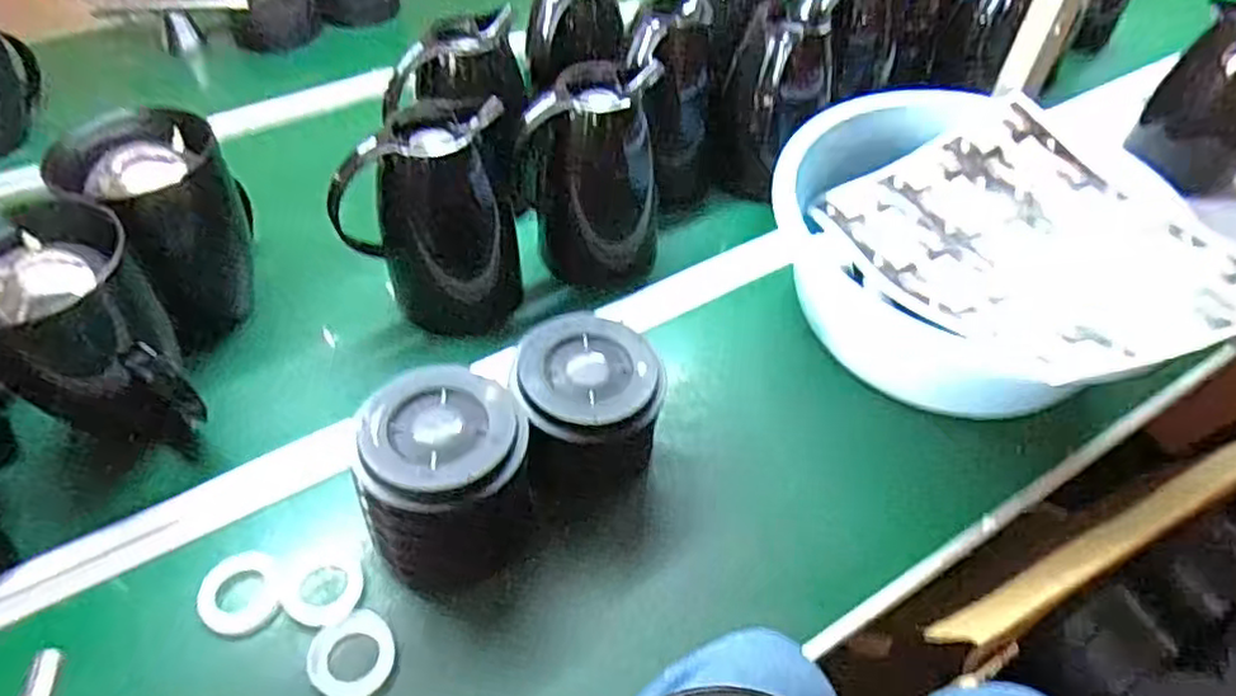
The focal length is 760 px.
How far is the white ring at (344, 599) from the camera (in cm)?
58.2
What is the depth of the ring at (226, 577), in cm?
57.5
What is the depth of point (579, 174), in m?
0.71
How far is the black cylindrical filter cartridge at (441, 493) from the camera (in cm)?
57.5
